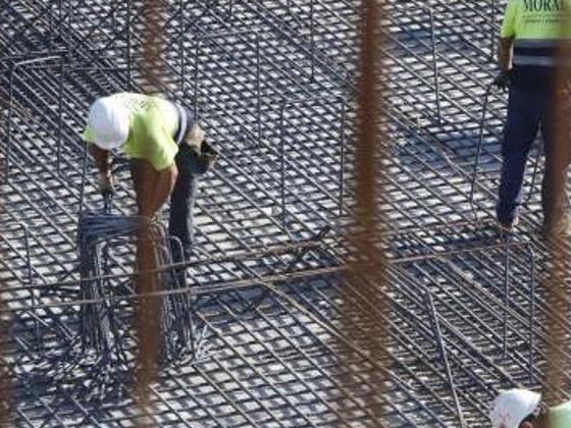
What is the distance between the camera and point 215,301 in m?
15.0

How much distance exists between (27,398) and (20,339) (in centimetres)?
43

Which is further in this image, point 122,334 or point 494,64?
point 494,64

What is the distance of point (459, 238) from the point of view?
15.6 meters

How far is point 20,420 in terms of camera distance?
14.0 m

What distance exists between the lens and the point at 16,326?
574 inches

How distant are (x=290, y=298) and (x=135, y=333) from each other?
0.80 metres

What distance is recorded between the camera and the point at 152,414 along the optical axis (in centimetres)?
1386

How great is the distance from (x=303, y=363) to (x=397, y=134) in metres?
2.33

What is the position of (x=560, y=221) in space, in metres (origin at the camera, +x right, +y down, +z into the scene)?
(1.18, 0.03, 15.10)

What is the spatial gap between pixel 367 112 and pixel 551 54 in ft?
26.3

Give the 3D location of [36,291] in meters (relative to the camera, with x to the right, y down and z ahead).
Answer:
(-1.06, 0.33, 15.05)

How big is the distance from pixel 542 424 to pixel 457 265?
315 cm

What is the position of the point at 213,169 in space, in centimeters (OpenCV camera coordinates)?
(-33, -21, 1642)

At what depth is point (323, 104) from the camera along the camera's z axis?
667 inches

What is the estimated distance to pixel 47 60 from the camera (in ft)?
55.7

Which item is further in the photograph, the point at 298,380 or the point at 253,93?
the point at 253,93

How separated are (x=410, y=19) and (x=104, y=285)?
361cm

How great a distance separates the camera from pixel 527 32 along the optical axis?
15.0 metres

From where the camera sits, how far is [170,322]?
14557mm
